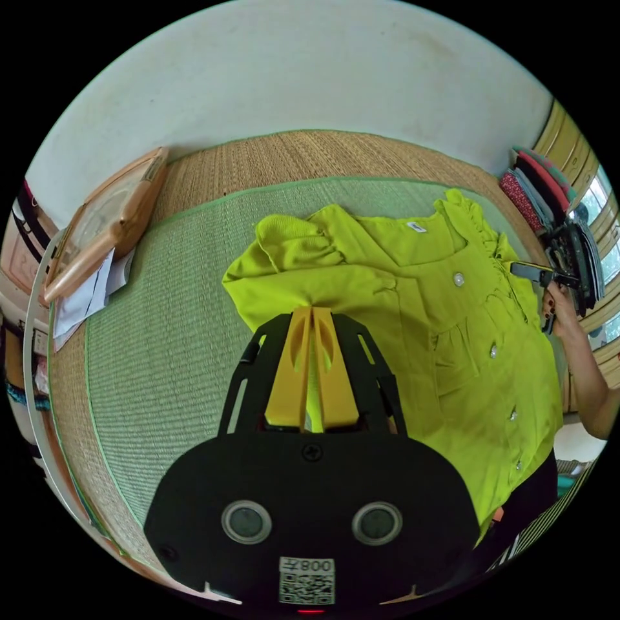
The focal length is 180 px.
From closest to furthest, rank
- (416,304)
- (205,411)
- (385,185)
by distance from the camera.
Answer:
(205,411)
(416,304)
(385,185)

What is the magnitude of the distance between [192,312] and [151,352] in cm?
7.1

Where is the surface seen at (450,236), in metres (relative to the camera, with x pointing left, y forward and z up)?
(-0.230, 0.232, 0.132)

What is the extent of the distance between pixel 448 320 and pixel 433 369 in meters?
0.065

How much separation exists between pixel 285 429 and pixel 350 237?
19.8 centimetres

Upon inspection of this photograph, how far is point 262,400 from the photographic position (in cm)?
6.7

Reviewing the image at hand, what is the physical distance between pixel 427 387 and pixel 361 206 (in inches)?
9.98

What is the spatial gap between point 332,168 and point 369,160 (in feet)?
0.360

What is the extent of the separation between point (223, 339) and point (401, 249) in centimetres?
23.8

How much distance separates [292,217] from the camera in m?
0.186

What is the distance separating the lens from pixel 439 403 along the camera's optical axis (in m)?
0.159

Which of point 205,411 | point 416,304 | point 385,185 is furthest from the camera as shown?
point 385,185

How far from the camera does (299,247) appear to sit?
0.183 meters

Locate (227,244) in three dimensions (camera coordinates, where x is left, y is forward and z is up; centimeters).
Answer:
(10.4, 19.9, 8.8)

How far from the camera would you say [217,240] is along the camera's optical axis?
0.200 m

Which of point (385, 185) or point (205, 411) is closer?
point (205, 411)

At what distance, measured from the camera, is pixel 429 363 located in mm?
168

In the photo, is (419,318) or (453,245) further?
(453,245)

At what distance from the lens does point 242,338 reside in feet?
0.554

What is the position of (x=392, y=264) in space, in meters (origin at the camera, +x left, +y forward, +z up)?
(-0.096, 0.200, 0.062)

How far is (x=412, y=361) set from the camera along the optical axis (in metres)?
0.168

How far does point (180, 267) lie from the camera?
7.31 inches

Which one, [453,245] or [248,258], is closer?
[248,258]
